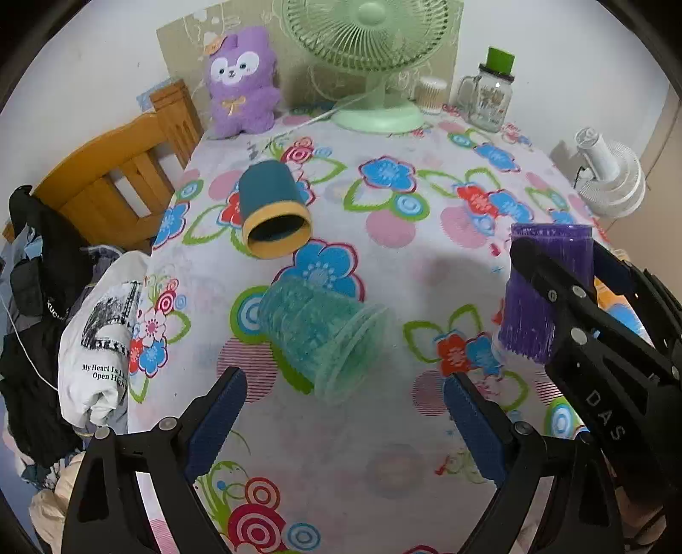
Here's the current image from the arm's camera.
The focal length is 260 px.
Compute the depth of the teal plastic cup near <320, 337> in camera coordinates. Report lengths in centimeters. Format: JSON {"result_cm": 15.1}
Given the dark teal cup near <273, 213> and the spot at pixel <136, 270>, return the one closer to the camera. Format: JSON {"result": "dark teal cup near <273, 213>"}
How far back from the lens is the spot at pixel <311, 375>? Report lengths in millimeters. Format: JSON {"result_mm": 151}
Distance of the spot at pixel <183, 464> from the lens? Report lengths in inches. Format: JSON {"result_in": 2.2}
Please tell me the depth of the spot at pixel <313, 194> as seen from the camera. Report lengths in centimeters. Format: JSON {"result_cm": 30.0}
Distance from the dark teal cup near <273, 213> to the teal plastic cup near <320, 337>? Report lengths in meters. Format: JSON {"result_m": 0.123}
